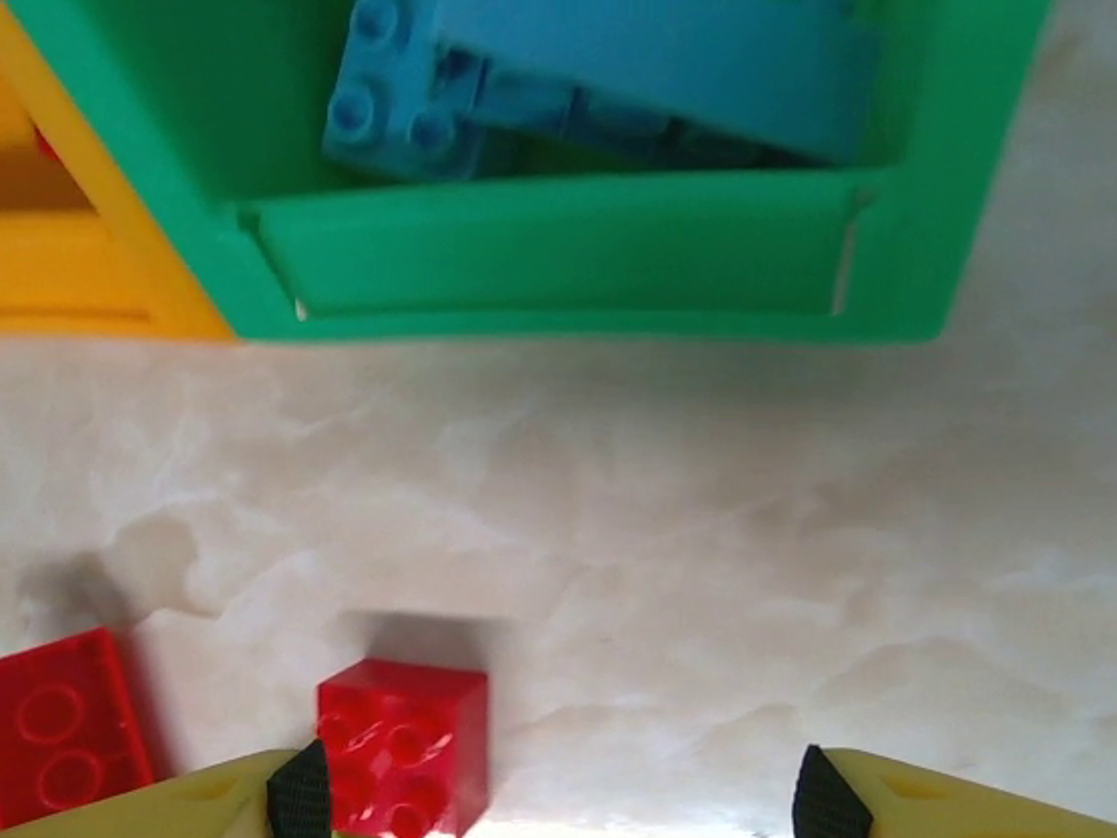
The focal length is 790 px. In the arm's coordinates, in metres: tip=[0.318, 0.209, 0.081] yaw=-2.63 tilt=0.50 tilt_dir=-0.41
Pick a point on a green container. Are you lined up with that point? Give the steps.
Green container: at (561, 256)
Spot straight below the gripper: (667, 645)
Offset right in the image ≈ -0.009 m
Offset up in the image ≈ 0.069 m
Image right, in the arm's axes = (cos(yaw), sin(yaw)) = (cos(-2.63), sin(-2.63)) = (-0.872, -0.490)
Image up, in the arm's axes = (-sin(yaw), cos(yaw)) = (0.490, -0.872)
Move = offset right × image right + offset up × image up = -0.009 × (-0.872, -0.490) + 0.069 × (0.490, -0.872) = (0.042, -0.056) m
New position = tip + move = (0.318, 0.209) + (0.042, -0.056) = (0.360, 0.153) m
Length of the move = √(0.042² + (-0.056)²) = 0.070 m
Lined up (within 0.02 m)? 0.070 ≥ 0.02, so no
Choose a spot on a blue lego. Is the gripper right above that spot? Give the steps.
Blue lego: at (382, 79)
Spot straight below the gripper: (667, 645)
Offset right in the image ≈ -0.044 m
Offset up in the image ≈ 0.105 m
Image right, in the arm's axes = (cos(yaw), sin(yaw)) = (cos(-2.63), sin(-2.63)) = (-0.872, -0.490)
Image up, in the arm's axes = (-sin(yaw), cos(yaw)) = (0.490, -0.872)
Move = offset right × image right + offset up × image up = -0.044 × (-0.872, -0.490) + 0.105 × (0.490, -0.872) = (0.090, -0.070) m
New position = tip + move = (0.318, 0.209) + (0.090, -0.070) = (0.408, 0.139) m
Length of the move = √(0.090² + (-0.070)²) = 0.114 m
Lined up (within 0.02 m)? 0.114 ≥ 0.02, so no
